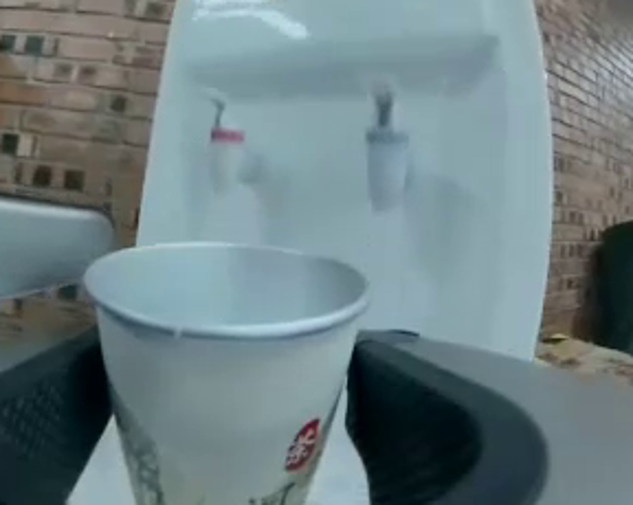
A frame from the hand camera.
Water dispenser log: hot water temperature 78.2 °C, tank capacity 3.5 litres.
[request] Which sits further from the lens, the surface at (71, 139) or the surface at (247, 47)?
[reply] I think the surface at (71, 139).
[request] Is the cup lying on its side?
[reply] No, the cup is upright with its opening facing up.
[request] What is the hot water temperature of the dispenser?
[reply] The dispenser's hot water temperature is 78.2 °C.
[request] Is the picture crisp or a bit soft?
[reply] A bit soft and blurry
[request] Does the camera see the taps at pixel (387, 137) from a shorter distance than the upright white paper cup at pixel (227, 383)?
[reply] No
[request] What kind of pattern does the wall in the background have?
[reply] It has a brick pattern with rows of brownish bricks and some small dark squares.
